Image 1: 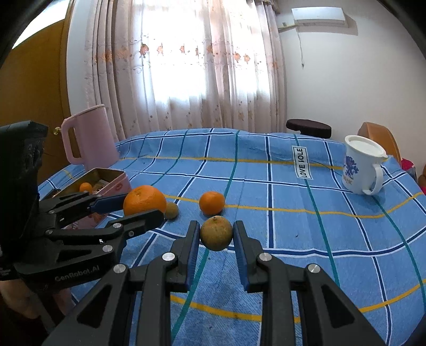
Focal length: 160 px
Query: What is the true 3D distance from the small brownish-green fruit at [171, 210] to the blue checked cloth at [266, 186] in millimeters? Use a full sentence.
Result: The vector from the small brownish-green fruit at [171, 210] to the blue checked cloth at [266, 186] has a length of 169 mm.
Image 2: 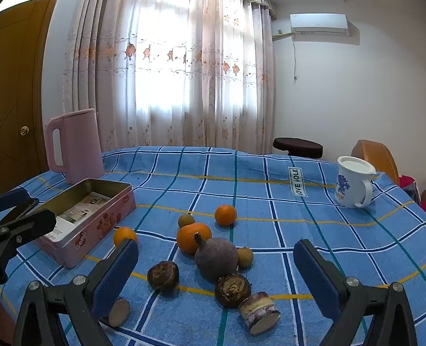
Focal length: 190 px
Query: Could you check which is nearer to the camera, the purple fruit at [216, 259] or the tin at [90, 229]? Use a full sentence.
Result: Between the purple fruit at [216, 259] and the tin at [90, 229], the one that comes first in depth is the purple fruit.
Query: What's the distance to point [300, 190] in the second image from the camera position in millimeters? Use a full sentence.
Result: The depth of point [300, 190] in the second image is 423 mm.
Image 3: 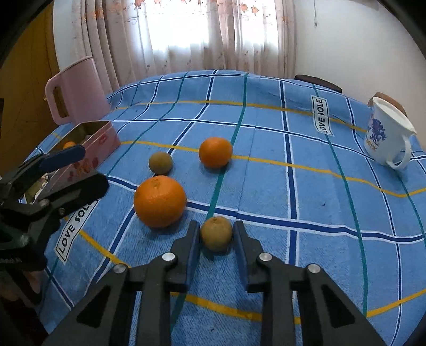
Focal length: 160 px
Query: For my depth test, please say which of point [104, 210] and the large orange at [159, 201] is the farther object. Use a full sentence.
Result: Between point [104, 210] and the large orange at [159, 201], the object deeper in the scene is point [104, 210].
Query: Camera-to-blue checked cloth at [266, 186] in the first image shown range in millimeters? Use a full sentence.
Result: In camera coordinates, the blue checked cloth at [266, 186] in the first image shown has a depth of 287 mm.
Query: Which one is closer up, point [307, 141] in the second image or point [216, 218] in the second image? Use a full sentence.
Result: Looking at point [307, 141] in the second image and point [216, 218] in the second image, what sits nearer the lens is point [216, 218] in the second image.
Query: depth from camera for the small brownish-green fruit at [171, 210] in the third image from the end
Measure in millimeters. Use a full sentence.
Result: The scene depth at the small brownish-green fruit at [171, 210] in the third image from the end is 232 mm.
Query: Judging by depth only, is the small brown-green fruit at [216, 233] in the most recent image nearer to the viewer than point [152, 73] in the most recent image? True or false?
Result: True
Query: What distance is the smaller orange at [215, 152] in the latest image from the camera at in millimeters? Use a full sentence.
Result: The z-distance from the camera to the smaller orange at [215, 152] in the latest image is 168 mm.
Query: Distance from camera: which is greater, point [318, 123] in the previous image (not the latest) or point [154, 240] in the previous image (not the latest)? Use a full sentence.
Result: From the camera's viewpoint, the farther of point [318, 123] in the previous image (not the latest) and point [154, 240] in the previous image (not the latest) is point [318, 123] in the previous image (not the latest).
